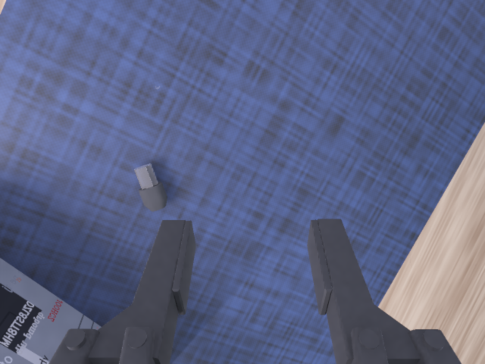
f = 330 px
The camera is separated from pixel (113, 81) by 22.4 cm.
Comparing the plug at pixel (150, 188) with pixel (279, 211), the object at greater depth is pixel (279, 211).
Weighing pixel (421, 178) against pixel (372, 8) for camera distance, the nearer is pixel (372, 8).
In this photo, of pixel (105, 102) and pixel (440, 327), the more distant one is pixel (440, 327).
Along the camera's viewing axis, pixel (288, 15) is 24.2 cm out.
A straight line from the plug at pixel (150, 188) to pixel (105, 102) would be 6.5 cm long.
